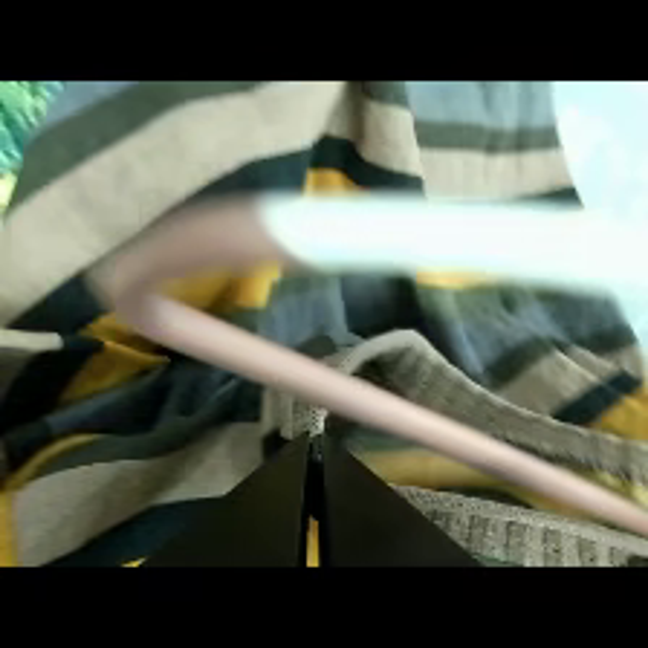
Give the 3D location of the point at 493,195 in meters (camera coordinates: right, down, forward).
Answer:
(0.099, -0.074, 0.362)

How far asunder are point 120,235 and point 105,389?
0.047 meters

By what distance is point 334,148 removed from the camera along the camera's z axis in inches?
10.97

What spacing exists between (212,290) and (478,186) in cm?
18.8

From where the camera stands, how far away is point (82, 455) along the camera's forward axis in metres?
0.197

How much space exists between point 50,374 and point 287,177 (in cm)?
9.3

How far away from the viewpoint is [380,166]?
274 mm

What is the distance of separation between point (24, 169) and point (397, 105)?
0.454 feet

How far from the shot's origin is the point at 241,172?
0.210 meters

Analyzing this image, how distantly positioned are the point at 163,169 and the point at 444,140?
167mm

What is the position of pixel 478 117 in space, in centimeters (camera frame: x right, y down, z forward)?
(8.6, -10.8, 34.1)

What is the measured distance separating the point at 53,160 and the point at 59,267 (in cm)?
3.0

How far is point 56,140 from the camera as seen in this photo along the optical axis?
0.195 m

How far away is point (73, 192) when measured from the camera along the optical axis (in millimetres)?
195

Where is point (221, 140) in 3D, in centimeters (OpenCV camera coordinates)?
(-2.4, -5.8, 20.6)

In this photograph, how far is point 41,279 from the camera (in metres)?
0.195

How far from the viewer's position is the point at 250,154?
0.211m

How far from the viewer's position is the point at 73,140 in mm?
195

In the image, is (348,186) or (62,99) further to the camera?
(348,186)

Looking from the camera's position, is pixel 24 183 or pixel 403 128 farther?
pixel 403 128

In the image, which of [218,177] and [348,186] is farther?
[348,186]
